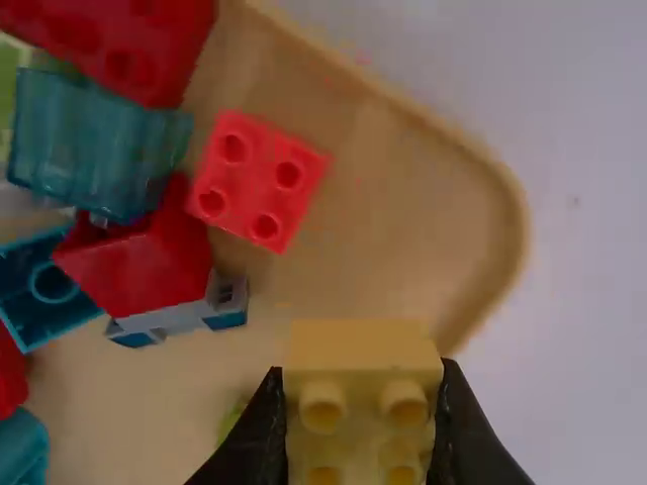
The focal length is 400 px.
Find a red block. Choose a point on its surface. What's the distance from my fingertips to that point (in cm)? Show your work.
Where the fingertips would meet: at (334, 389), depth ≈ 9.5 cm
Red block: at (259, 176), depth ≈ 11.0 cm
Forward = object depth − fingertip depth = 11.0 − 9.5 = 1.5 cm
Right of the fingertips ≈ -2.1 cm
Down from the fingertips ≈ -5.4 cm
Total distance = √(forward² + right² + down²) = √(1.5² + (-2.1)² + (-5.4)²) = 6.0 cm
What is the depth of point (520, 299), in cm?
13.8
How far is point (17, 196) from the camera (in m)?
0.108
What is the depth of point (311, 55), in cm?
11.5
